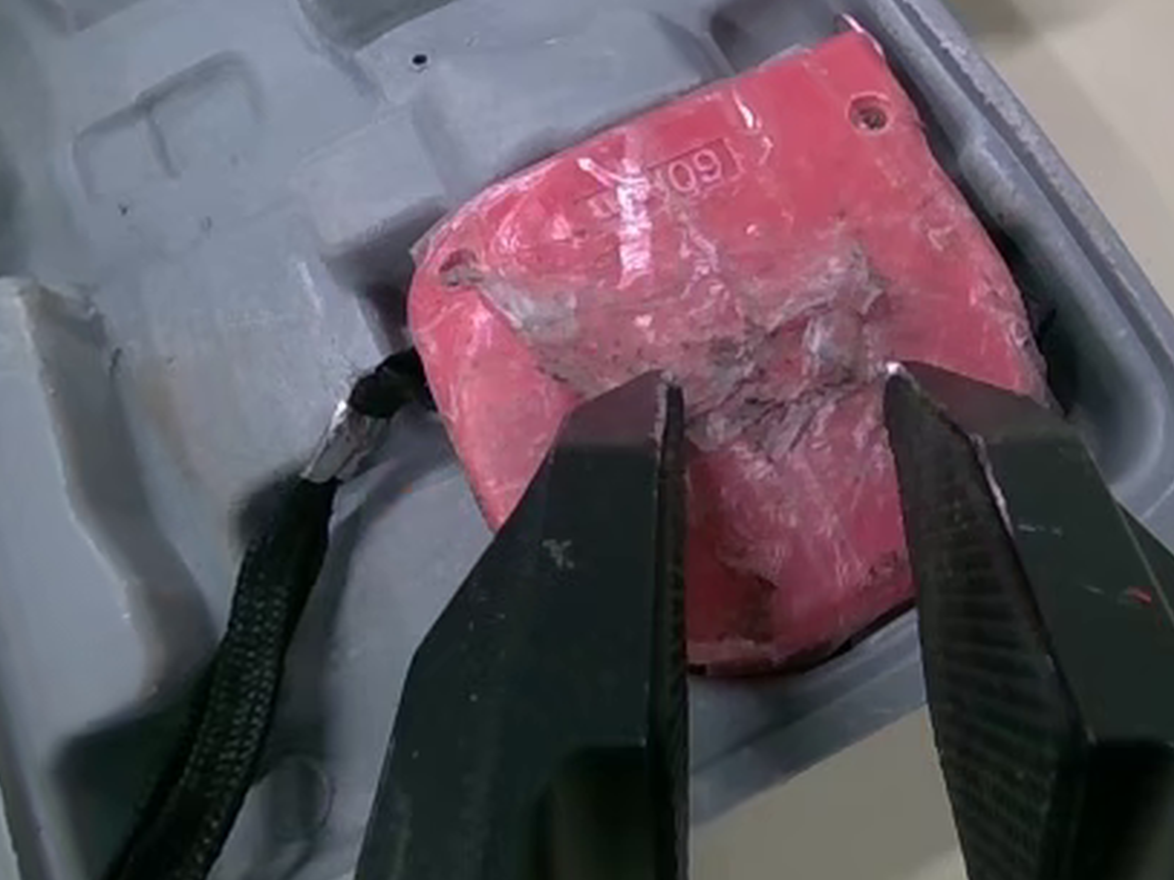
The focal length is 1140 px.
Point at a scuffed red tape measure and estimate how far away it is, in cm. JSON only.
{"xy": [762, 243], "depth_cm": 10.4}
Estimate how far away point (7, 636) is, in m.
0.106
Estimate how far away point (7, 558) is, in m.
0.109
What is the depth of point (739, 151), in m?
0.108
